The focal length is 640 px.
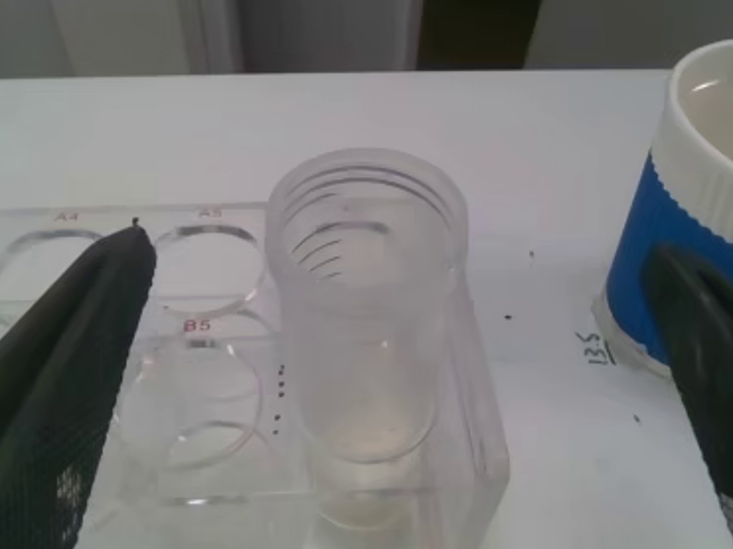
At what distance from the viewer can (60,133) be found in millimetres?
280

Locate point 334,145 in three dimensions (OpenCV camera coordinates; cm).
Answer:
(-1.4, -5.8, 28.7)

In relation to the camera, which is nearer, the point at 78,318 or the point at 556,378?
the point at 78,318

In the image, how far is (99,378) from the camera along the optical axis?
95mm

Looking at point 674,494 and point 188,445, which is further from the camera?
point 674,494

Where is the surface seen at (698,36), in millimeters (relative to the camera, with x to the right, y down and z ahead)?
(634, -455, 1247)

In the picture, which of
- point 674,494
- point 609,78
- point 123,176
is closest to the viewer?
point 674,494

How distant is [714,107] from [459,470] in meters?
0.14

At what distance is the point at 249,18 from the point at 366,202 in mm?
1130

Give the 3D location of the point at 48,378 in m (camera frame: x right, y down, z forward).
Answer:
(-0.041, 0.013, 0.081)

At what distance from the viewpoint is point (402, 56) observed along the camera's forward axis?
944mm

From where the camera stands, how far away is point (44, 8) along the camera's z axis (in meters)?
1.00

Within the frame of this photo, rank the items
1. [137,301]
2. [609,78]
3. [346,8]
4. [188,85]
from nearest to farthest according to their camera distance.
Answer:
[137,301], [188,85], [609,78], [346,8]

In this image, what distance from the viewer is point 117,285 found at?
0.10m

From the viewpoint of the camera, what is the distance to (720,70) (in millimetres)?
193

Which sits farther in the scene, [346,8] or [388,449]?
[346,8]

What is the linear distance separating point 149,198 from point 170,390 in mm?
136

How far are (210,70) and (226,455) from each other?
0.77 metres

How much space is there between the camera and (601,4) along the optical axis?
123.5 cm

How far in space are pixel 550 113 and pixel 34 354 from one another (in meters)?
0.28

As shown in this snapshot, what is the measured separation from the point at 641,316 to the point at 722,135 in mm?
61

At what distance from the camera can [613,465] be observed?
19.7cm

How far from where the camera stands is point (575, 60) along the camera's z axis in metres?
1.32
